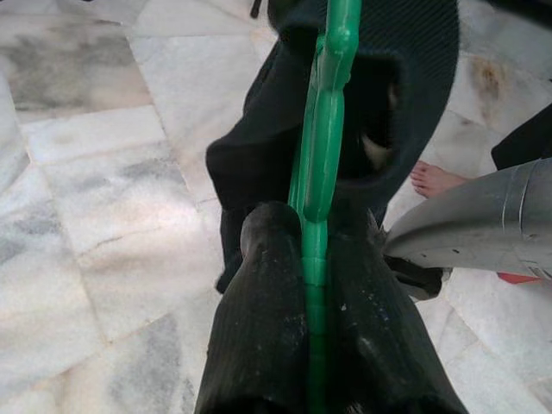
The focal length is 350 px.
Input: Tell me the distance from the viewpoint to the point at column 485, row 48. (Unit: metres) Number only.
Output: 1.117
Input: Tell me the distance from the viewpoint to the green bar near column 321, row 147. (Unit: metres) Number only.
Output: 0.073
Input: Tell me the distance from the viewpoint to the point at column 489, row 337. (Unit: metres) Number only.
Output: 0.796
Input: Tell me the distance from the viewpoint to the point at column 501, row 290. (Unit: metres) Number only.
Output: 0.840
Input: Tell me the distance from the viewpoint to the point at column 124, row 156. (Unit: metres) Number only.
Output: 0.806
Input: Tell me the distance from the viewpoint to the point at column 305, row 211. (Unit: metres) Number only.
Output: 0.079
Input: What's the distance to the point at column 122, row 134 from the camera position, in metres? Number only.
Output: 0.826
